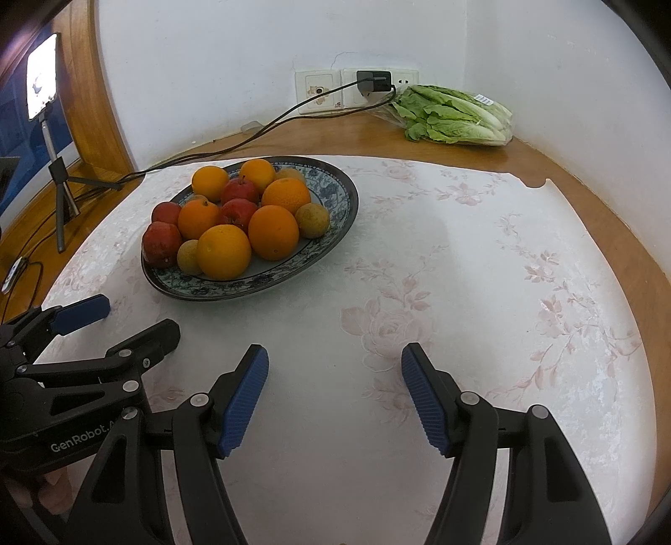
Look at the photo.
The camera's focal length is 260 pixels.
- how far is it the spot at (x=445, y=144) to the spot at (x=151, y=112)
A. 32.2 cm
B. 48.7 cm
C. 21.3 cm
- B
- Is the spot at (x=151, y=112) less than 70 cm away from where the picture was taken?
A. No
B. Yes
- B
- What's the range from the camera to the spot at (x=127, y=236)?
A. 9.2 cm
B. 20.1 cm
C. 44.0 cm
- B
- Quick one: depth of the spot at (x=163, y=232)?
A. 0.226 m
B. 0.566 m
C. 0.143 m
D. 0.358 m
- C
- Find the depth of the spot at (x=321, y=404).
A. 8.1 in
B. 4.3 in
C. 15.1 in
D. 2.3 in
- B
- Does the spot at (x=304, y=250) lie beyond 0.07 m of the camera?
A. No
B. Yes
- B
